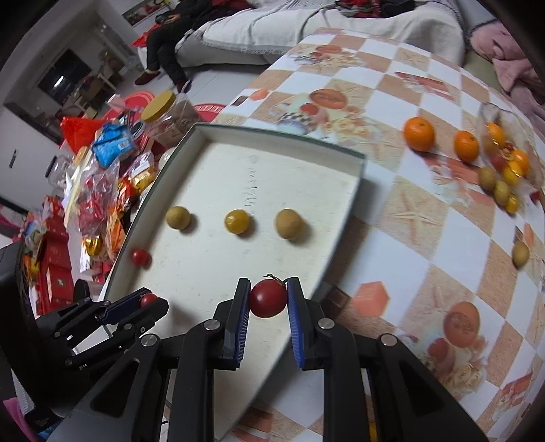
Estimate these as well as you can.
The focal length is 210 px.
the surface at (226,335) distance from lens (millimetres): 72
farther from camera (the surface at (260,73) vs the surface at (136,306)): surface at (260,73)
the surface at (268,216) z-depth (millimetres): 197
